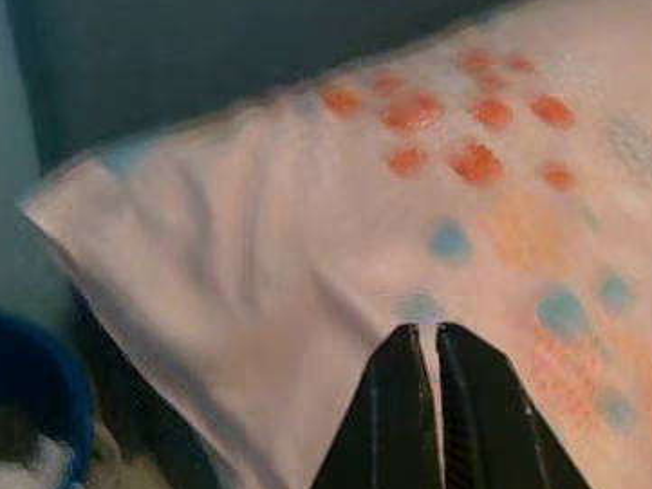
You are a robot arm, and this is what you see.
The depth of the spot at pixel column 365, row 307 is 14 inches.
With the spot at pixel column 432, row 260 set to zero depth, the spot at pixel column 167, row 163 sits at 3 inches.
In this image, the depth of the spot at pixel column 423, row 390 is roughly 4 inches.
